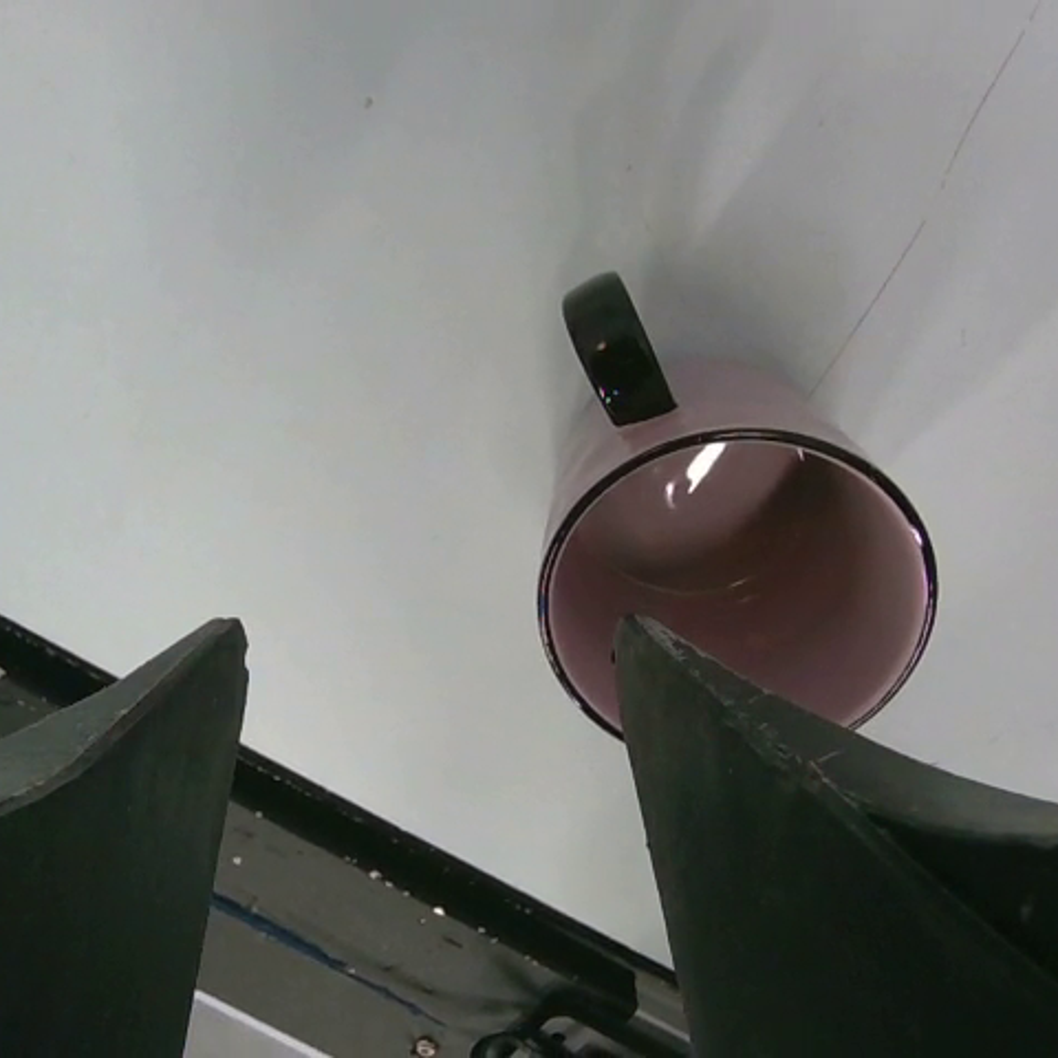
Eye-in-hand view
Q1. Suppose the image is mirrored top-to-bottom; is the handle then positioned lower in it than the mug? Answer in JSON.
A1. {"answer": "yes"}

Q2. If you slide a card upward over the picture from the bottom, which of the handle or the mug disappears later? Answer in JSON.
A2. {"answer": "the handle"}

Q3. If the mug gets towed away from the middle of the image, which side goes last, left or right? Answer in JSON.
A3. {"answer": "left"}

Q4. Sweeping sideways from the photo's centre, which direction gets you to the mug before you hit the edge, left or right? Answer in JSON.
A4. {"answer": "right"}

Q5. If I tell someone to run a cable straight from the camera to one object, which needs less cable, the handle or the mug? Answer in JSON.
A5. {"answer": "the handle"}

